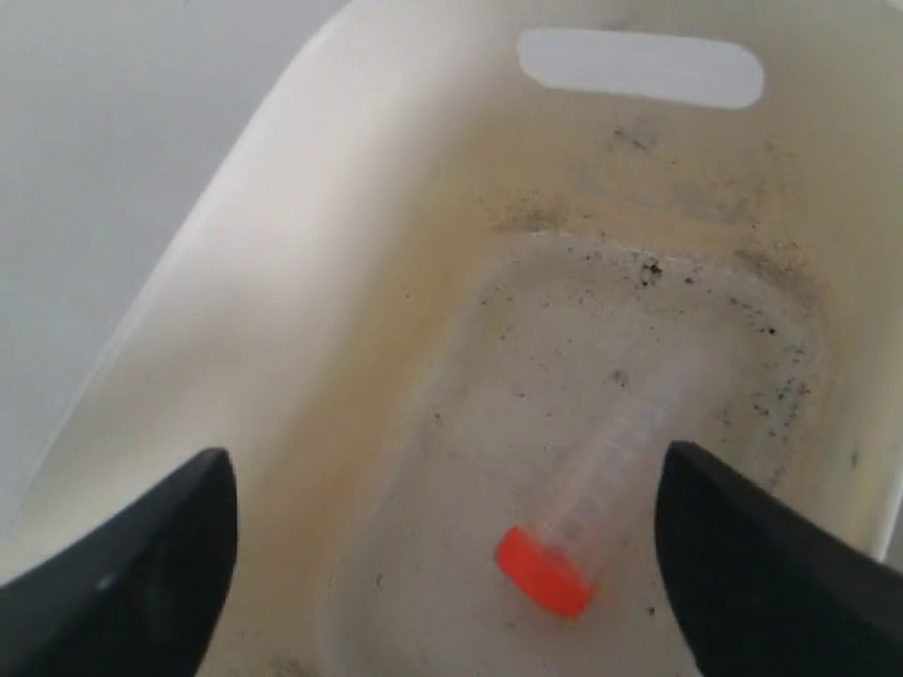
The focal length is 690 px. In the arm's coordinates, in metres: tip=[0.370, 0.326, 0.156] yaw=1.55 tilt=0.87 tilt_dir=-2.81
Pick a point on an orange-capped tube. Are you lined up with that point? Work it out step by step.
Orange-capped tube: pixel (593, 494)
Where the gripper would land if it went straight down: (599, 573)
Gap right in the image ≈ -0.001 m
Gap up in the image ≈ 0.027 m
Image right, in the arm's axes = (cos(yaw), sin(yaw)) = (cos(1.55), sin(1.55)) = (0.021, 1.000)
Image up, in the arm's axes = (-sin(yaw), cos(yaw)) = (-1.000, 0.021)
Move = gap right · image right + gap up · image up = -0.001 · (0.021, 1.000) + 0.027 · (-1.000, 0.021) = (-0.027, 0.000) m
New position = tip + move = (0.370, 0.326) + (-0.027, 0.000) = (0.343, 0.326) m
Distance to move = √((-0.027)² + 0.000²) = 0.027 m
Lined up (within 0.02 m)? 0.027 ≥ 0.02, so no
